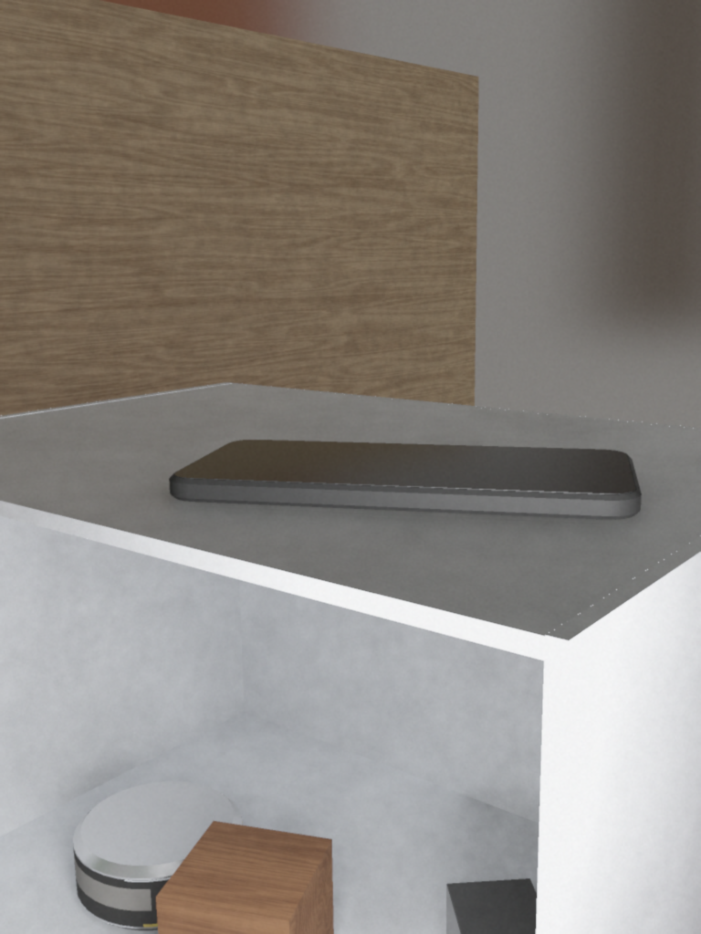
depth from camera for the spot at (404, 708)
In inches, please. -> 23.9 in
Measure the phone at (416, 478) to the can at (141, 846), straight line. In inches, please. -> 10.5 in
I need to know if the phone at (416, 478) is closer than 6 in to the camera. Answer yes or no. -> no
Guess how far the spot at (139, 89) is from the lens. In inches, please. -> 153.5 in
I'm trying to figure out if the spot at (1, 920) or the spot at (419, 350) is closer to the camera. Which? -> the spot at (1, 920)
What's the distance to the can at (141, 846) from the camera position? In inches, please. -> 19.0 in
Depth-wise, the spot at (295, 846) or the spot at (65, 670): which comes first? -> the spot at (295, 846)
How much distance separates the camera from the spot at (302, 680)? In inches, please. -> 25.9 in
